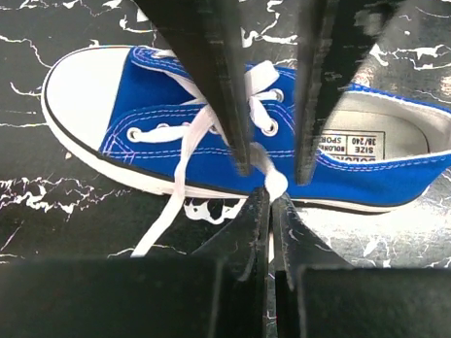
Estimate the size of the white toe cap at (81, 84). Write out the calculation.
True size ≈ 5.7 cm
Opposite edges: (68, 134), (92, 48)
Size in pixels = √((92 − 68)² + (134 − 48)²) = 89 px
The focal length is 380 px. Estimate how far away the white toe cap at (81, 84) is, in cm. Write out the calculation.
Distance = focal length × true size / size in pixels = 380 × 5.7 / 89 = 24.3 cm
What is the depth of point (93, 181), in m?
0.257
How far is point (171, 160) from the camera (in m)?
0.228
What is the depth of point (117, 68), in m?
0.232
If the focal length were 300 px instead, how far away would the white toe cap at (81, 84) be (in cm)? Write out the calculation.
Distance = focal length × true size / size in pixels = 300 × 5.7 / 89 = 19.2 cm
